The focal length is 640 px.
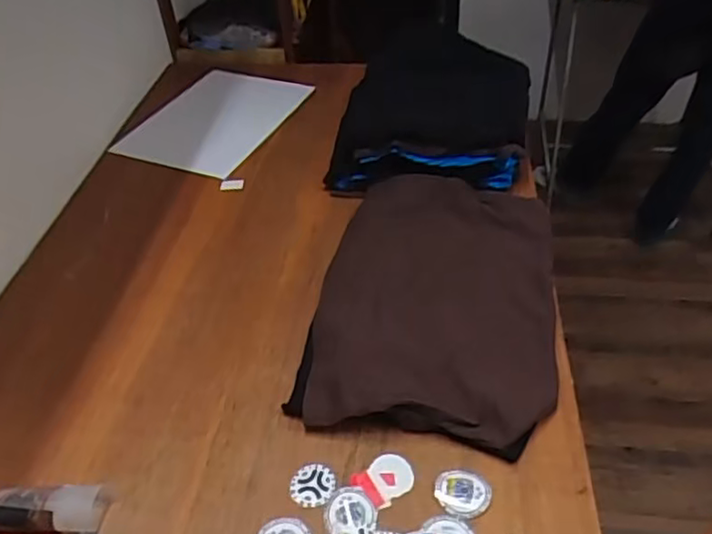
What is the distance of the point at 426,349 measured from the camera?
0.891 meters

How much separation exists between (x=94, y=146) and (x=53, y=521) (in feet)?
4.051

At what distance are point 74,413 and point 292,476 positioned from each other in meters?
0.320

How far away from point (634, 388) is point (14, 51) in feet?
6.021

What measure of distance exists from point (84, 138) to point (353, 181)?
91.3cm

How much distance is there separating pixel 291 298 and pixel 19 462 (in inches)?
17.15

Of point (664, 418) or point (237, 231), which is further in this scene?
point (664, 418)

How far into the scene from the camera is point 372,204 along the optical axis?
1.129 meters

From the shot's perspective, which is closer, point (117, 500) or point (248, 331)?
point (117, 500)

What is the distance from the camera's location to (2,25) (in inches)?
57.61

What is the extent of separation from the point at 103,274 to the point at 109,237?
0.340 ft

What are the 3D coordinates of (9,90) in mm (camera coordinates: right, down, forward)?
(-851, -434, 1571)

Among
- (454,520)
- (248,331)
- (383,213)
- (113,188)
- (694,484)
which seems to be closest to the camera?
(454,520)

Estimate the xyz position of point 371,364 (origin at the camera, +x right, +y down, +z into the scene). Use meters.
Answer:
(0.021, 0.128, 0.836)

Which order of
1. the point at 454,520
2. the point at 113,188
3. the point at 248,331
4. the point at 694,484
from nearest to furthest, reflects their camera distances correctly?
the point at 454,520 → the point at 248,331 → the point at 113,188 → the point at 694,484

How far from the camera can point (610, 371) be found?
6.027 ft

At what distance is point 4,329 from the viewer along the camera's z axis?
3.266 ft

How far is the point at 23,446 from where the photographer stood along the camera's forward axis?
2.662 feet

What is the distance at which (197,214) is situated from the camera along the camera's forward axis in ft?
3.838

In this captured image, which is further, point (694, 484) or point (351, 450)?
point (694, 484)

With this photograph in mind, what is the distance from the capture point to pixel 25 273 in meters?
1.093

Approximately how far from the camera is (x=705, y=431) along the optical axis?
1.719 m

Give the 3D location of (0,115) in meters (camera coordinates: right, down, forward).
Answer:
(-0.895, -0.380, 1.608)
